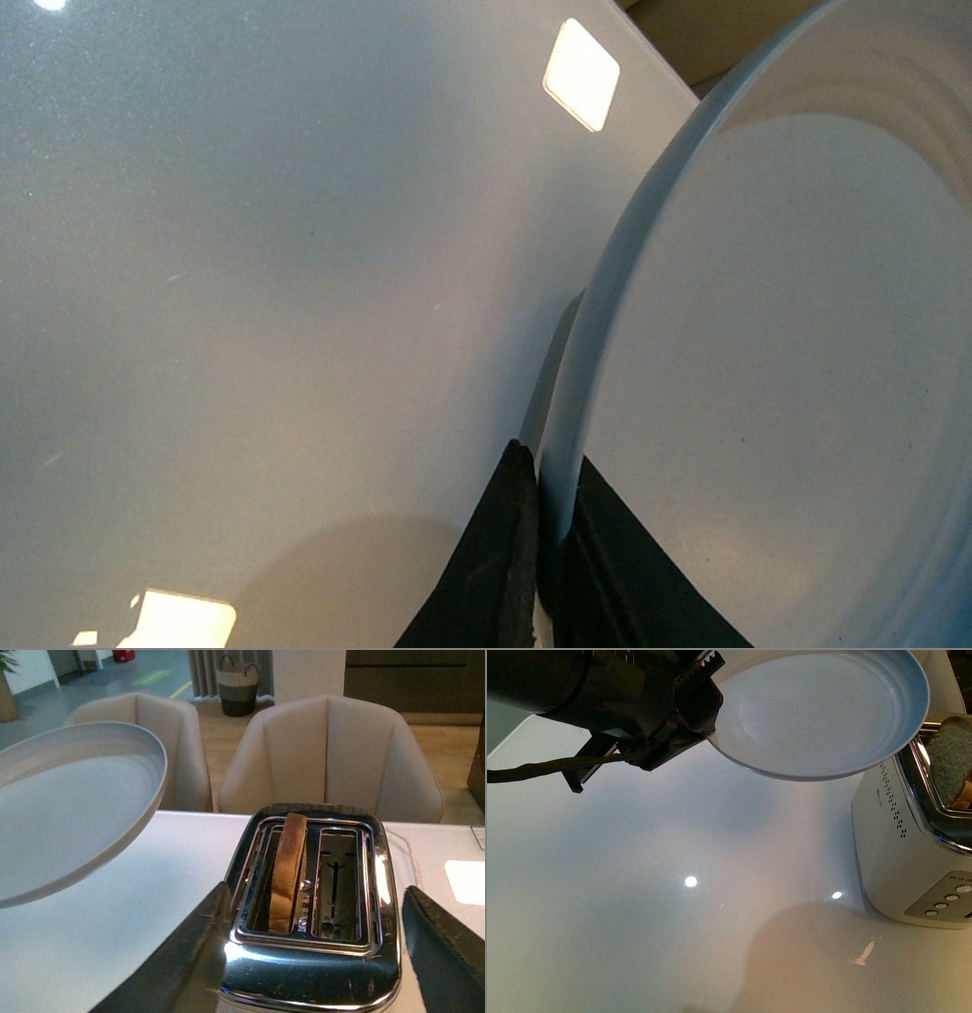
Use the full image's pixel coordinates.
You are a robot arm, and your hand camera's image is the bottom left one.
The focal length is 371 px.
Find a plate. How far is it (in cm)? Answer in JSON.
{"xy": [61, 811], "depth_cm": 32.5}
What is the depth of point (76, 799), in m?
0.333
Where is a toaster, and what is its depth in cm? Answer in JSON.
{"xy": [312, 959], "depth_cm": 26.7}
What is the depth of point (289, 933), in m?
0.286
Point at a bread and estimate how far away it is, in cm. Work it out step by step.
Pixel: (289, 867)
Endpoints: (272, 870), (299, 875)
Span in pixels = sqrt((299 - 272)**2 + (875 - 870)**2) = 27 px
True span ~ 2.3 cm
Depth = focal length * true span / span in pixels = 371 * 2.3 / 27 = 31.6 cm
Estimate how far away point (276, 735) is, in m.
0.863
